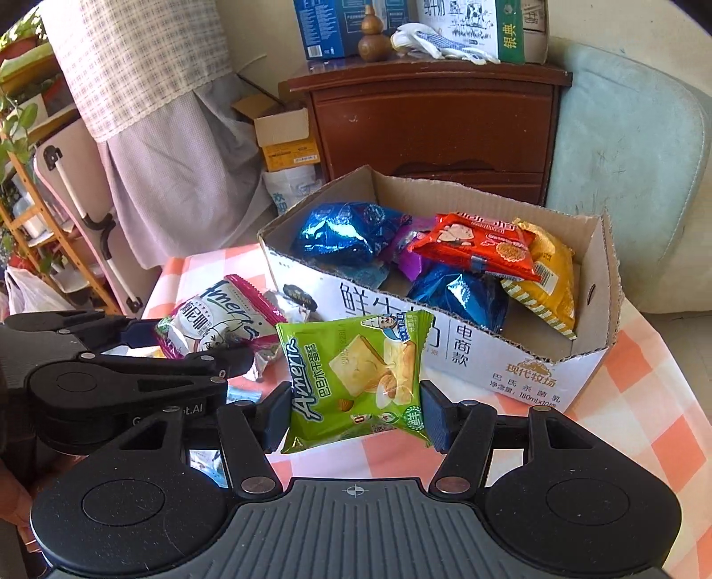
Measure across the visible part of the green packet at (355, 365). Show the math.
Physical size ≈ 5.0 cm
Endpoints: (351, 318), (361, 435)
Size in the image = √((361 - 351)² + (435 - 318)²) = 117 px
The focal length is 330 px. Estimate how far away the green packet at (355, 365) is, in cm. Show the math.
Distance from the camera = focal length · physical size / size in the image = 330 · 5.0 / 117 = 14.1 cm
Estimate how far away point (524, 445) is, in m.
0.079
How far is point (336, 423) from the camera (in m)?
0.125
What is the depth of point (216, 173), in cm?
60.9
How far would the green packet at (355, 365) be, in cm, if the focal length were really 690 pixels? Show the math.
Distance from the camera = focal length · physical size / size in the image = 690 · 5.0 / 117 = 29.5 cm
